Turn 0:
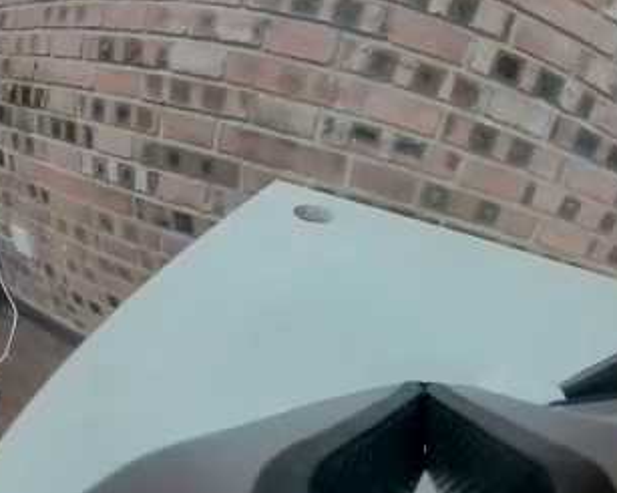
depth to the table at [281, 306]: 0.27m
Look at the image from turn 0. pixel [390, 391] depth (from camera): 0.10m
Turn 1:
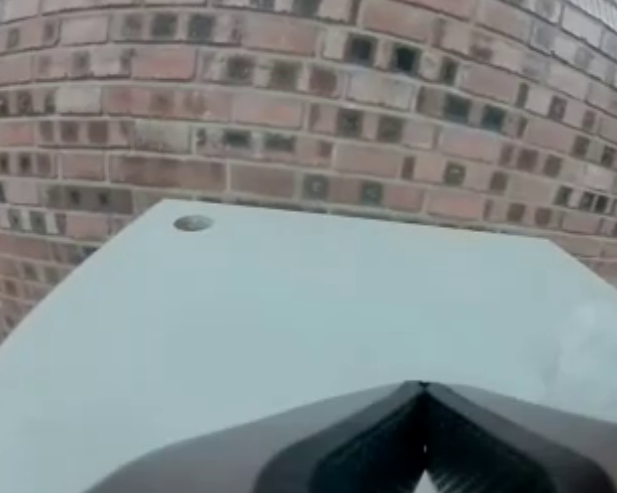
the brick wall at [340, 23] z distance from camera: 0.42m
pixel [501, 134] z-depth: 0.46m
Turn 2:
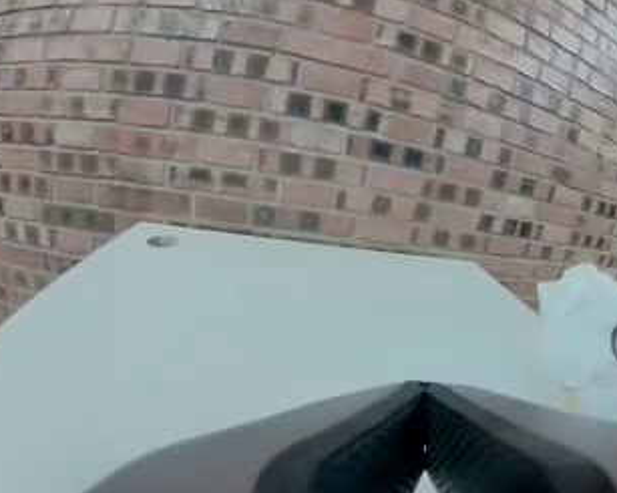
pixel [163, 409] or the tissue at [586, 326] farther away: Pixel [163, 409]
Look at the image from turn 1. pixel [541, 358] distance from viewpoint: 0.24m
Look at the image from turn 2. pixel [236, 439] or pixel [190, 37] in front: Pixel [236, 439]
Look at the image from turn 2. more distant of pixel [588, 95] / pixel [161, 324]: Pixel [588, 95]
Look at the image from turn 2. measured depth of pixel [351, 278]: 0.55m
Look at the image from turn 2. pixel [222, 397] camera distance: 0.28m
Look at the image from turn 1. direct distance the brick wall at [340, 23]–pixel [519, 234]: 0.55m
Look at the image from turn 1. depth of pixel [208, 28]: 0.44m
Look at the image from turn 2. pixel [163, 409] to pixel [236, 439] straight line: 0.23m
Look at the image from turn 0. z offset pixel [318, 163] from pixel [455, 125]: 0.09m
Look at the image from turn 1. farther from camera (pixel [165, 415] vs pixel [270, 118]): Pixel [270, 118]
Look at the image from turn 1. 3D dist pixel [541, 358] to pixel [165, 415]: 0.33m
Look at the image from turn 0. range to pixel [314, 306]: 0.27m
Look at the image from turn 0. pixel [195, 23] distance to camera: 0.46m
